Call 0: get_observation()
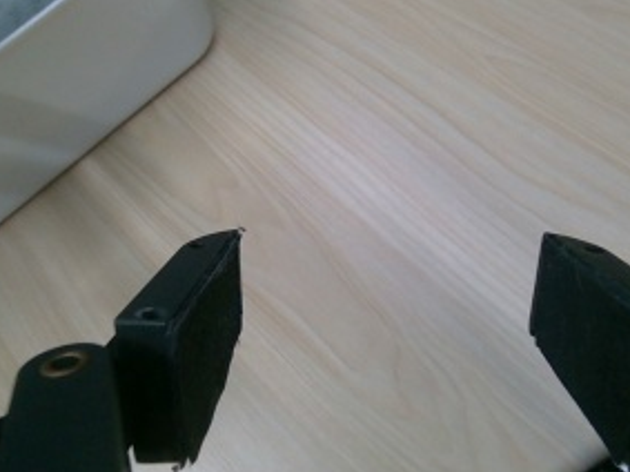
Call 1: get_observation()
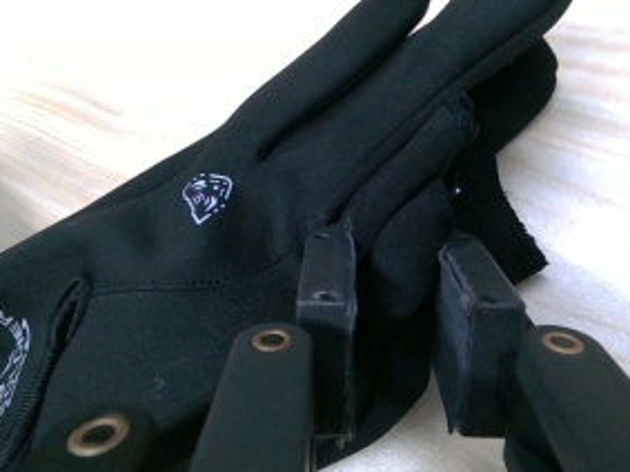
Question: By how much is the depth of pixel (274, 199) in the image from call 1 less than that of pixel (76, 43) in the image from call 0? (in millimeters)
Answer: 135 mm

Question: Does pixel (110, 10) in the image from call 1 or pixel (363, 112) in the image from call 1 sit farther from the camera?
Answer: pixel (110, 10) in the image from call 1

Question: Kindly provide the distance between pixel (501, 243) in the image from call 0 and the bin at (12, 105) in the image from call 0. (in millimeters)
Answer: 257 mm

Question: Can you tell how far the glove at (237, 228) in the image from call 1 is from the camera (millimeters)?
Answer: 115 mm

